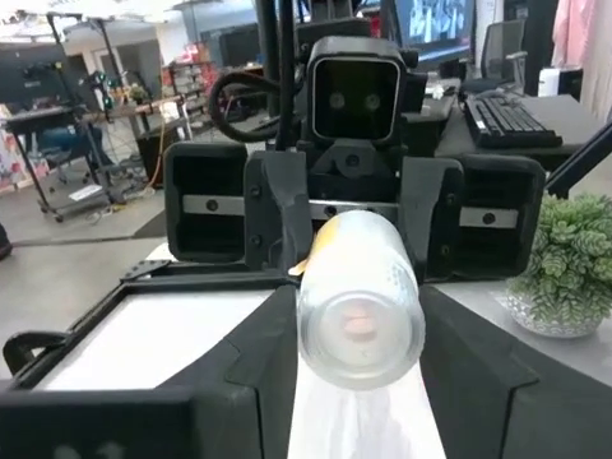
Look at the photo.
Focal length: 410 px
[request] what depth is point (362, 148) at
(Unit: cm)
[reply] 21.3 cm
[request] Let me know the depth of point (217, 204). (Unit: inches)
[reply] 8.5 in
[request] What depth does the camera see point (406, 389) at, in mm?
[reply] 381 mm
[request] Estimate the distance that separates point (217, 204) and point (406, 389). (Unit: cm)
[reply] 27.1 cm
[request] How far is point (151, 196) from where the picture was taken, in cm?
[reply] 411.1 cm
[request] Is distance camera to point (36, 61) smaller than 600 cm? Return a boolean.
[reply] True
